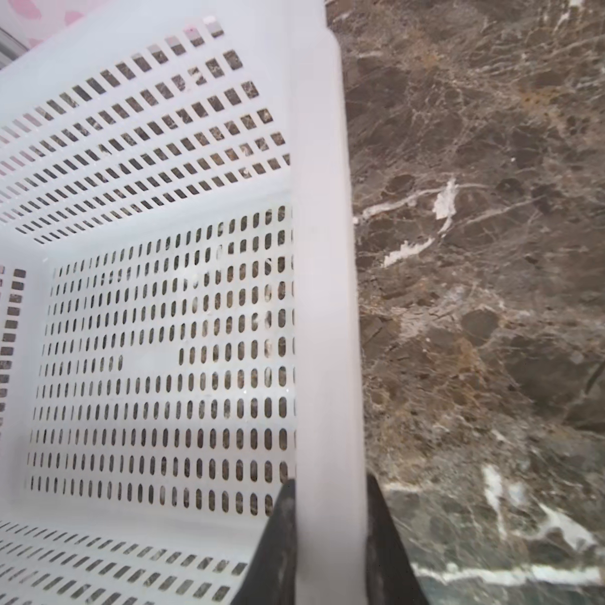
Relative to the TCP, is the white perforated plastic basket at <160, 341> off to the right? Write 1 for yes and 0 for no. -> 0
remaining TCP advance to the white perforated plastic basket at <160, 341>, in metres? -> approx. 0.142 m
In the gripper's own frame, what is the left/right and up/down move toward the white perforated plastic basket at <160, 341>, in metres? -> left: 0.116 m and down: 0.042 m
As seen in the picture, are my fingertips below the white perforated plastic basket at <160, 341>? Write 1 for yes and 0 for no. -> 1
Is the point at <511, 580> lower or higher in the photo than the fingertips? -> lower
